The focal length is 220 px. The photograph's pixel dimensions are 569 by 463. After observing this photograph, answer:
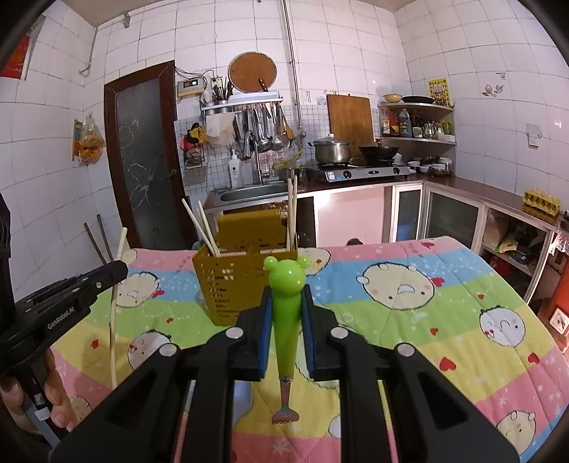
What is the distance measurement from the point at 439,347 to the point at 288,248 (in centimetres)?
27.6

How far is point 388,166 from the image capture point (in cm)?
137.1

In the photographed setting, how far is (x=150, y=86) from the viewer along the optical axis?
46.01 inches

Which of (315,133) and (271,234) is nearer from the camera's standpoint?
(271,234)

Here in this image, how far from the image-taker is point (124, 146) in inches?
50.52

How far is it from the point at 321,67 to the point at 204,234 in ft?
5.968

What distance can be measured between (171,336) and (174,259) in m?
0.301

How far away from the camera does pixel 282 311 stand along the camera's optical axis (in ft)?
0.347

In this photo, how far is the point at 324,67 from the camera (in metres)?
1.436

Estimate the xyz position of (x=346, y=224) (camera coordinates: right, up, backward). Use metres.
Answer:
(0.401, 0.062, -1.387)

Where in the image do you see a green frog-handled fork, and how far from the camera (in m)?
[284, 310], 0.106 m

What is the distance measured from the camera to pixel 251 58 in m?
1.270

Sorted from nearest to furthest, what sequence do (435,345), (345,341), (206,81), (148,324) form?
1. (345,341)
2. (435,345)
3. (148,324)
4. (206,81)

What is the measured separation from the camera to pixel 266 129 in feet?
4.831

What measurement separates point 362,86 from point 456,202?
129.5 cm

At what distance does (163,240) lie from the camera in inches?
64.55

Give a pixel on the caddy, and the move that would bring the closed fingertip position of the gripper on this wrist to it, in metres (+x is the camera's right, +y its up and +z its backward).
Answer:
[234, 285], offset (-0.074, -0.038, -0.176)

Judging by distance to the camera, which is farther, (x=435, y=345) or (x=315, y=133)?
(x=315, y=133)

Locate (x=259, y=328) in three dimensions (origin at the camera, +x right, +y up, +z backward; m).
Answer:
(-0.010, -0.038, -0.082)
